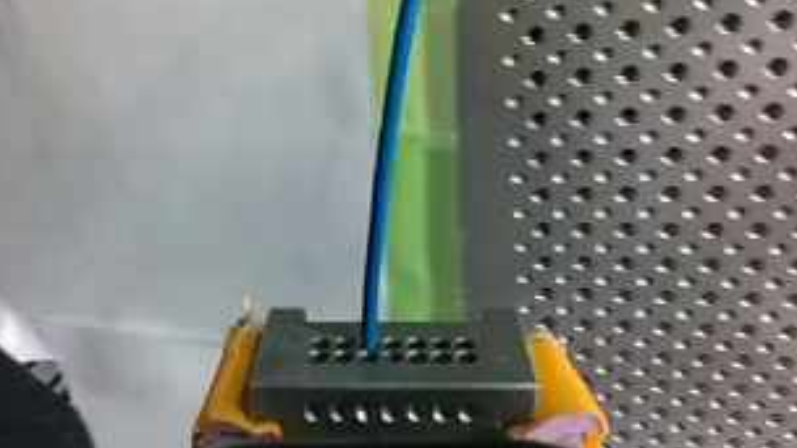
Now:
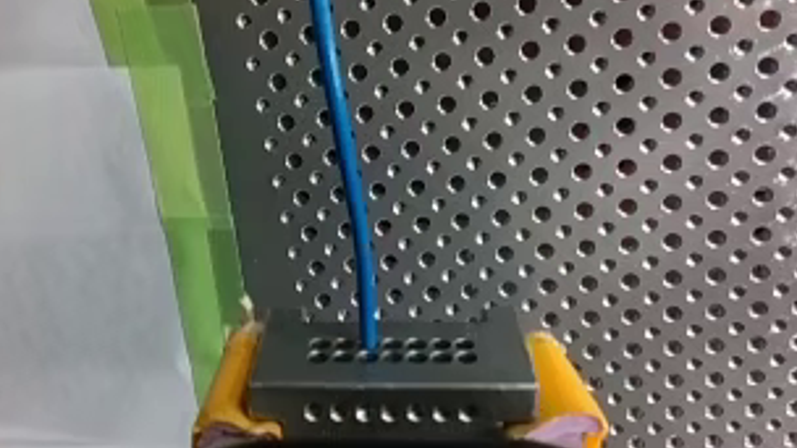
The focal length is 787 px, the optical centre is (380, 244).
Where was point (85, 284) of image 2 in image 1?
[281, 195]
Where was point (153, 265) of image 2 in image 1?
[358, 181]
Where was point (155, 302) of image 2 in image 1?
[355, 218]
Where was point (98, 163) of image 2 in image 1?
[314, 70]
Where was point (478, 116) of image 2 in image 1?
[762, 38]
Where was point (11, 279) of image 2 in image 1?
[203, 184]
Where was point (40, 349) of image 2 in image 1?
[224, 256]
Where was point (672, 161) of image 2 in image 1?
out of view
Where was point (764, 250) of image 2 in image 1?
out of view
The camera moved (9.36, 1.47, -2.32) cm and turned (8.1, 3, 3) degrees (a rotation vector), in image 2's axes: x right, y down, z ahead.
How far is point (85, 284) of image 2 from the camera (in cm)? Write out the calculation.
Match in image 1: (281, 195)
Lens distortion: small
Without the rotation = (281, 195) rotated by (-8.1, -3, -3) degrees = (239, 313)
Disparity in x = 239 − 85 = 154 px
Pixels from centre = 239 − 380 = -141 px
Depth = (focal length × move right − pixels from centre × move ahead) ÷ disparity = (787 × 9.36 − (-141) × (-2.32)) ÷ 154 = (7366.32 − 327.12) ÷ 154 = 7039.2 ÷ 154 = 45.7 cm
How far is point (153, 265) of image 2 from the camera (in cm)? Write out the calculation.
Match in image 1: (358, 181)
Lens distortion: small
Without the rotation = (358, 181) rotated by (-8.1, -3, -3) degrees = (316, 295)
Disparity in x = 316 − 153 = 163 px
Pixels from centre = 316 − 380 = -64 px
Depth = (focal length × move right − pixels from centre × move ahead) ÷ disparity = (787 × 9.36 − (-64) × (-2.32)) ÷ 163 = (7366.32 − 148.48) ÷ 163 = 7217.84 ÷ 163 = 44.3 cm
